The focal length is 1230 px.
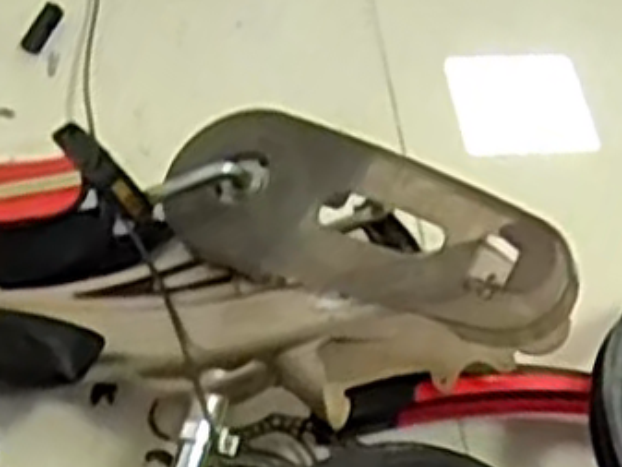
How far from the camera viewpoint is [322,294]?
0.907 metres

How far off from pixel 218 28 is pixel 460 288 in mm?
594

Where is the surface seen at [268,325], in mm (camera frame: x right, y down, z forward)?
(-32, 69, 918)

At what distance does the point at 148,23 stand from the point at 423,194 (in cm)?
52.0

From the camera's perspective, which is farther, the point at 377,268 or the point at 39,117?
the point at 39,117

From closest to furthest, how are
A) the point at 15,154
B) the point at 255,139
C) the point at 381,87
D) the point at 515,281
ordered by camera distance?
1. the point at 515,281
2. the point at 255,139
3. the point at 15,154
4. the point at 381,87

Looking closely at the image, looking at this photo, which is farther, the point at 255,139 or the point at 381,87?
the point at 381,87

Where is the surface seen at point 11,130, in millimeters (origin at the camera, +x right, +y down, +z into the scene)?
(-295, -102, 1207)

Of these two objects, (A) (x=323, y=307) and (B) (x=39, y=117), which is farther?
(B) (x=39, y=117)

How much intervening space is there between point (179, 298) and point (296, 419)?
0.150 meters

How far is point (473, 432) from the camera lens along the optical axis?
105.5cm

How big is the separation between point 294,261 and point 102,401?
22.8cm

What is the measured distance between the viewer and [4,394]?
3.322ft

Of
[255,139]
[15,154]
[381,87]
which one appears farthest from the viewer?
[381,87]

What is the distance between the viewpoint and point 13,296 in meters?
1.031

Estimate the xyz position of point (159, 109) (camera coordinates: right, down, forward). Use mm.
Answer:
(-156, -128, 1263)

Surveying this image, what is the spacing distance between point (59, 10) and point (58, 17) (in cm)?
1.0

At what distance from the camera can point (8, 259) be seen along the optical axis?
3.530 feet

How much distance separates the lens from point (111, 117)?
1248mm

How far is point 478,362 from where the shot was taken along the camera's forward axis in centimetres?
97.6

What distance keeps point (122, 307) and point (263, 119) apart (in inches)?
7.40

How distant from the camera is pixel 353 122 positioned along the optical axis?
133.8 centimetres

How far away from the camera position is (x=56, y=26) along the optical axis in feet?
4.279
